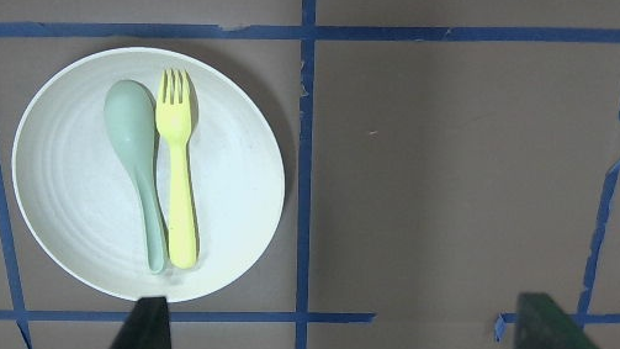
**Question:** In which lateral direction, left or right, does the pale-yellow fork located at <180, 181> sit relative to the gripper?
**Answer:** To line up with the pale-yellow fork located at <180, 181>, the gripper must shift left.

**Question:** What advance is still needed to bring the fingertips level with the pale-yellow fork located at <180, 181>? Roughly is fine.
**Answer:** The pale-yellow fork located at <180, 181> lies ahead of the gripper tips, along the gripper axis, by 270 millimeters.

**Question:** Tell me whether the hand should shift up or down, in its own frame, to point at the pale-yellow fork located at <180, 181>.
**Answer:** In the gripper's own frame, the vertical direction toward the pale-yellow fork located at <180, 181> is down.

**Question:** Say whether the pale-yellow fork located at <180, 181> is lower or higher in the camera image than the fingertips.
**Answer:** In the camera image, the pale-yellow fork located at <180, 181> appears higher than the fingertips.

